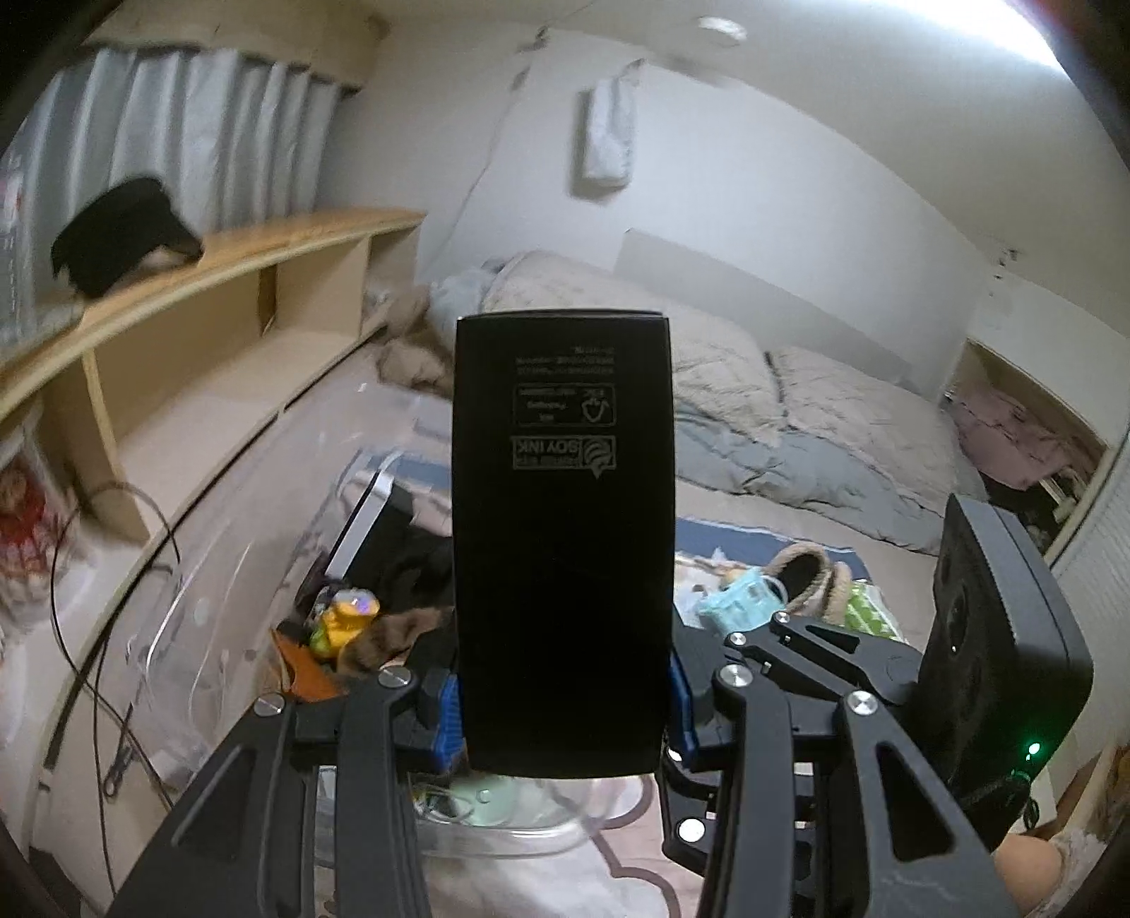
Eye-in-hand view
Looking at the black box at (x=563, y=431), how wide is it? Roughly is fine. 44 millimetres
